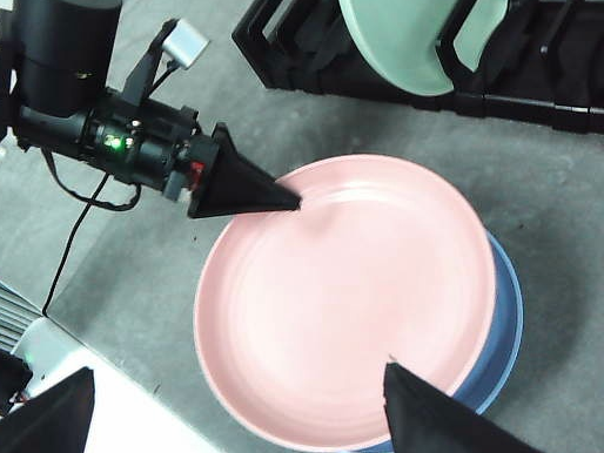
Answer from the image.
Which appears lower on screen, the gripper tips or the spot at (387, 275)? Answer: In the image, the gripper tips appear lower than the spot at (387, 275).
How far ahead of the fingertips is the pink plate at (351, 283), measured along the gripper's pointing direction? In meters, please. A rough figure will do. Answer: Approx. 0.22 m.
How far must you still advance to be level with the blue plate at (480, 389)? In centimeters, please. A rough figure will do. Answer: Approx. 17 cm.
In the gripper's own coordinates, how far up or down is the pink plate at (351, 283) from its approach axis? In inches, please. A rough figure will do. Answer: Move 3 in down.
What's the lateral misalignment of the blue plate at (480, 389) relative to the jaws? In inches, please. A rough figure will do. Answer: 6 in right, roughly.
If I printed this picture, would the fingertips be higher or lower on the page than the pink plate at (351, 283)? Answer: In the picture, the fingertips appear lower than the pink plate at (351, 283).
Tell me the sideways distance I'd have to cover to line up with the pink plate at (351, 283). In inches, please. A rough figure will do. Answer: Should be 3 in right.
